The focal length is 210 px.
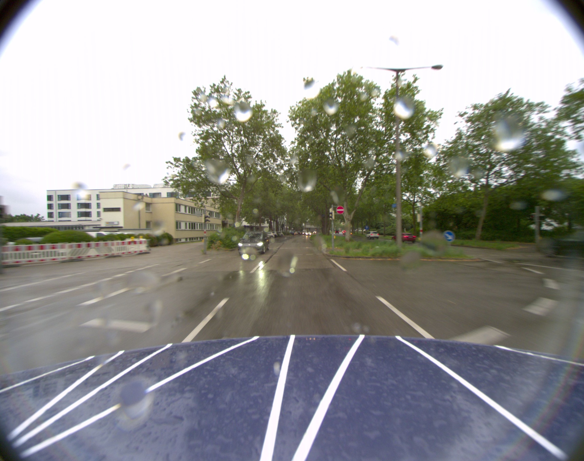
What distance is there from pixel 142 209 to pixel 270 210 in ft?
76.5

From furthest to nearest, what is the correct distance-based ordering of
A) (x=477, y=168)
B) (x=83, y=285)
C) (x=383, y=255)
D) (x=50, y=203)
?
(x=50, y=203)
(x=477, y=168)
(x=383, y=255)
(x=83, y=285)

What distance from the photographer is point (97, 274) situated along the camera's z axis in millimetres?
9117

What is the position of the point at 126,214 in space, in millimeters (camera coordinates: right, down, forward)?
(-22198, -2446, 27328)

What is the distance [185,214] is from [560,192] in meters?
43.3

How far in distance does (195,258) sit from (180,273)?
5.25m

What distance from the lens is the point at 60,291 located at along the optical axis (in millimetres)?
6393

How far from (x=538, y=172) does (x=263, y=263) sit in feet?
74.6

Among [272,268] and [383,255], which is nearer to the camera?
[272,268]

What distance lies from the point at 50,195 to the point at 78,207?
1151 centimetres

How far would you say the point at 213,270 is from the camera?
362 inches

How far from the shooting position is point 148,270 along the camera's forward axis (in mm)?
9689

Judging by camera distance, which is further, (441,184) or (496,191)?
(441,184)

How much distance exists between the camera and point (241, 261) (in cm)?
1202

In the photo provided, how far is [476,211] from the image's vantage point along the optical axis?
34430 mm

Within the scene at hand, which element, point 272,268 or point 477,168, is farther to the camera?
point 477,168

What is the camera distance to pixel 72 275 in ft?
29.9

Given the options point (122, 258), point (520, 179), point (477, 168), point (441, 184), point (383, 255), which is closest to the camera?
point (383, 255)

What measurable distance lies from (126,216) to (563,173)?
45134 mm

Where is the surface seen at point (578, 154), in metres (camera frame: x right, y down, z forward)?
(21.62, -5.94, 15.56)

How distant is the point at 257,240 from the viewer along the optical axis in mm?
14287

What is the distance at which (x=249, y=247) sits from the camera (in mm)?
13675

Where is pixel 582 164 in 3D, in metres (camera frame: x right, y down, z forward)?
(22.22, -5.24, 15.77)
